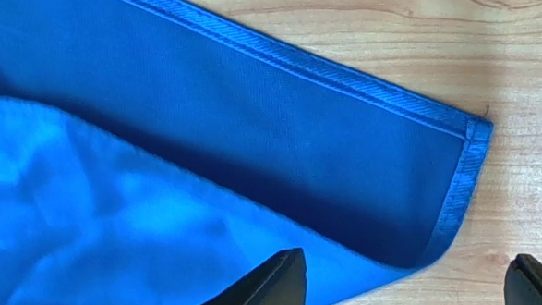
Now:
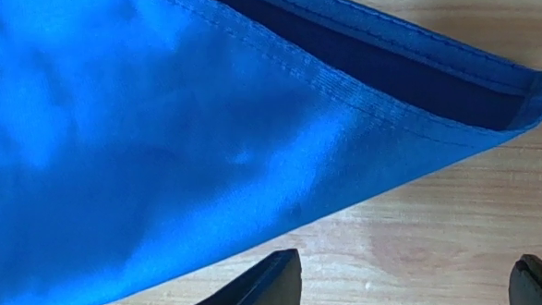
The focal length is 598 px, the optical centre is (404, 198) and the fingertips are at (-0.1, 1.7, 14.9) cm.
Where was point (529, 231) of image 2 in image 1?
[470, 232]
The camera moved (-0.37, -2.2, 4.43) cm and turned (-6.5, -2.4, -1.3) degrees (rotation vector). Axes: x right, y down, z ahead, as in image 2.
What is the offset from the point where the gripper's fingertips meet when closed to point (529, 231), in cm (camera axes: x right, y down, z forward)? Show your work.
In image 1: (470, 232)
Lens distortion: small
With the camera's turn undone = (470, 232) rotated by (6.5, 2.4, 1.3) degrees = (495, 166)
Disparity in y = 166 - 231 = -65 px
Pixels from centre = 166 - 198 = -32 px
Depth = (focal length * move down - pixels from centre * move ahead) / disparity = (598 * (-2.2) - (-32) * 4.43) / (-65) = (-1315.6 - (-141.76)) / (-65) = -1173.84 / (-65) = 18.1 cm
Right of the camera = (x - centre x) * depth / focal length = (529 - 404) * 18.1 / 598 = 3.8 cm
Down from the camera = (y - centre y) * depth / focal length = (231 - 198) * 18.1 / 598 = 1.0 cm
From the fingertips = (right, down, depth) - fingertips = (3.8, 1.0, 18.1) - (-0.1, 1.7, 14.9) = (3.9, -0.7, 3.2) cm
Would the fingertips close on that exact spot? no
